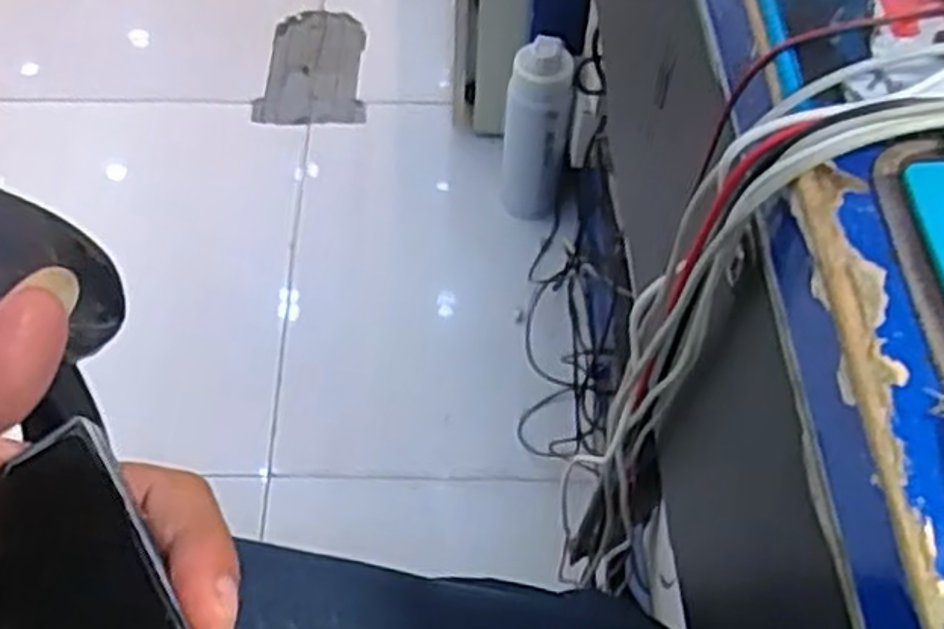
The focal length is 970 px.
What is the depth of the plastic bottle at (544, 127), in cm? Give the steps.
Edge pixels: (547, 35), (526, 220)
Actual span ≈ 23.9 cm
Apparent span = √((547 - 526)² + (220 - 35)²) = 186 px
Distance from the camera = focal length × actual span / apparent span = 970 × 23.9 / 186 = 124.6 cm
